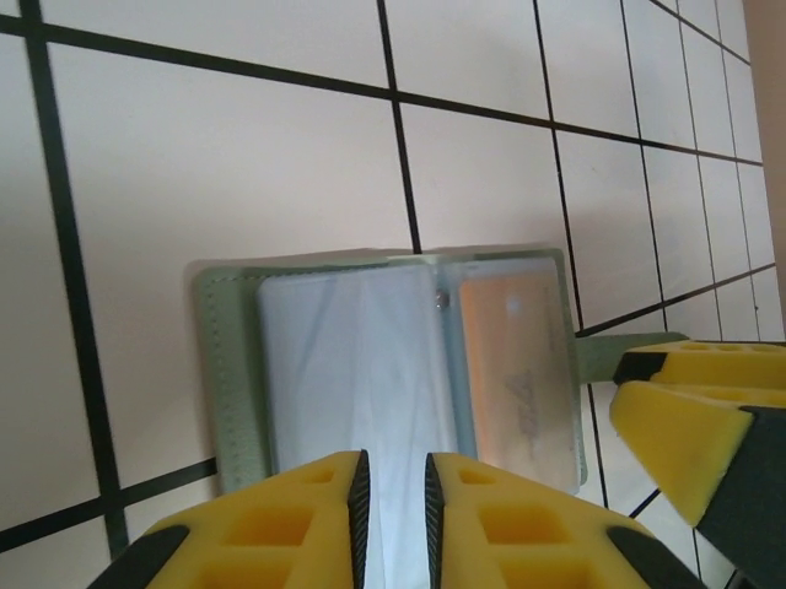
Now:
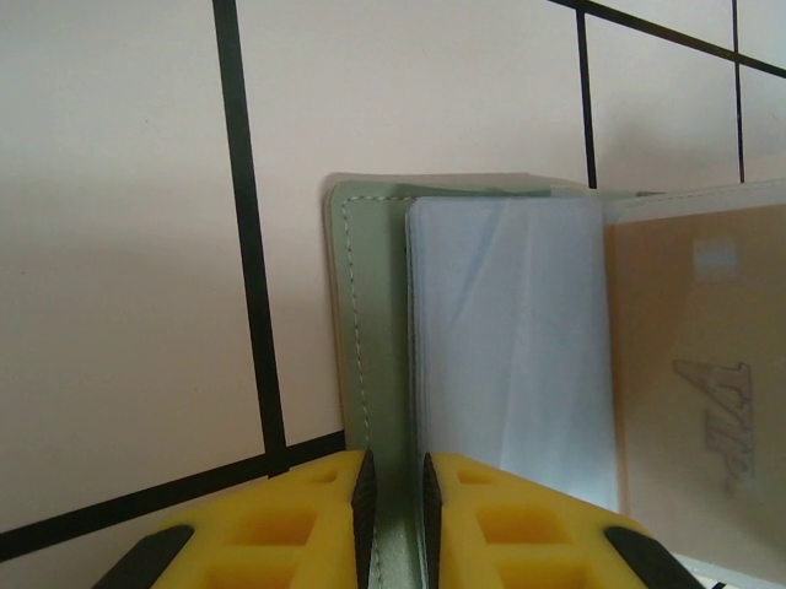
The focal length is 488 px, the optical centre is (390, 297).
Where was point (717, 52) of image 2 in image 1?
[534, 122]
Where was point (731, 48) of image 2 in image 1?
[546, 117]
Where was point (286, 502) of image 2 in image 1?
on the gripper
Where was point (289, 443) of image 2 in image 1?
[123, 486]
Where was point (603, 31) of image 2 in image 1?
[419, 116]
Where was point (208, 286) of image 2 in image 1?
[41, 361]
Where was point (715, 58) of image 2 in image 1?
[532, 127]
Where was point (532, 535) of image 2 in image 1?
on the gripper
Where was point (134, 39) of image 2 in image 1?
out of view
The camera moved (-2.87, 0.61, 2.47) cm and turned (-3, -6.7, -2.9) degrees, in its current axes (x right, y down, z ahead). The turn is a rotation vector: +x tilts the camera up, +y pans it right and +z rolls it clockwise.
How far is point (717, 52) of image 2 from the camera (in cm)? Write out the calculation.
In image 1: (534, 122)
Lens distortion: small
With the camera's turn undone = (534, 122) rotated by (3, 6.7, 2.9) degrees = (612, 94)
Parallax in x = 612 - 717 = -105 px
Pixels from centre = 612 - 390 = 222 px
Depth = (focal length × move right - pixels from centre × move ahead) / parallax = (488 × (-2.87) - 222 × 2.47) / (-105) = (-1400.56 - 548.34) / (-105) = -1948.9 / (-105) = 18.6 cm
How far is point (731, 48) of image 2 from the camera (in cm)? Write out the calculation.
In image 1: (546, 117)
Lens distortion: small
With the camera's turn undone = (546, 117) rotated by (3, 6.7, 2.9) degrees = (626, 88)
Parallax in x = 626 - 731 = -105 px
Pixels from centre = 626 - 390 = 236 px
Depth = (focal length × move right - pixels from centre × move ahead) / parallax = (488 × (-2.87) - 236 × 2.47) / (-105) = (-1400.56 - 582.92) / (-105) = -1983.48 / (-105) = 18.9 cm
